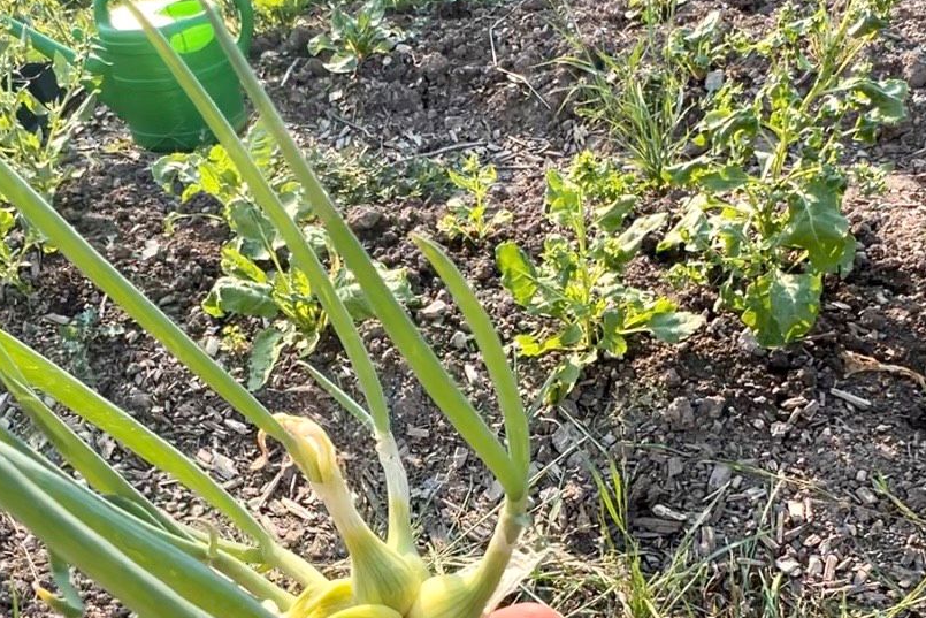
the seedling at (588,277) camera range (m) ... 1.90
distance camera to the weed at (266,256) (m) ... 2.09
the spot at pixel (627,488) distance to camera (m) ... 1.86
the green plastic watering can at (143,63) camera depth (m) ... 2.38
the green plastic watering can at (143,63) ↔ the weed at (266,256) distance (m) ... 0.50
the spot at pixel (423,211) camera depth (m) ... 2.24
